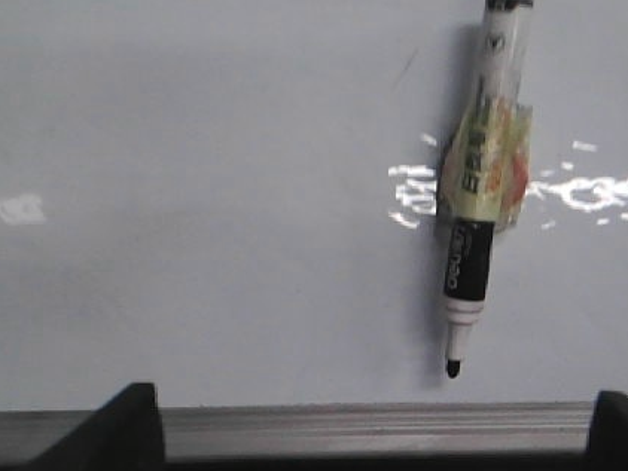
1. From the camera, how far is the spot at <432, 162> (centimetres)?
24.6 cm
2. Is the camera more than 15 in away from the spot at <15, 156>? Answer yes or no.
no
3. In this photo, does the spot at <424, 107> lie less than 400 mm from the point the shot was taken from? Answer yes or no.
yes
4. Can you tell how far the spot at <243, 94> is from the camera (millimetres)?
244 mm
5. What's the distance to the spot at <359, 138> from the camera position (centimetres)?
24.5 cm
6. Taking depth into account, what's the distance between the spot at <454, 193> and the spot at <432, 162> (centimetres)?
1.5 cm
